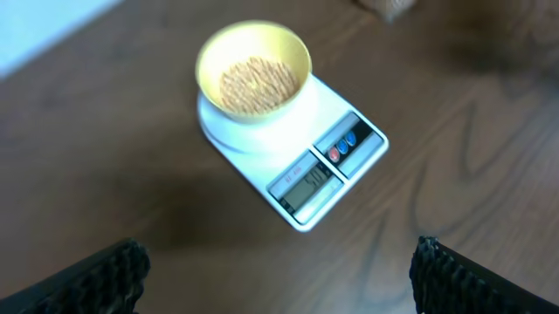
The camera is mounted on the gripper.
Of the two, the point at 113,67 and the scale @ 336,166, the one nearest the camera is the scale @ 336,166.
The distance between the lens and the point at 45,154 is 36 centimeters.
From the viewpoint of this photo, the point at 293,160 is 32 centimeters away.
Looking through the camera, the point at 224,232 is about 31 centimeters away.
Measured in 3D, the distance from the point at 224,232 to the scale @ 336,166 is 14 centimeters.
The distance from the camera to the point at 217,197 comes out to 33 centimeters.
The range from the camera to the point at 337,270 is 29 centimeters.
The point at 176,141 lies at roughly 36 centimeters from the camera.
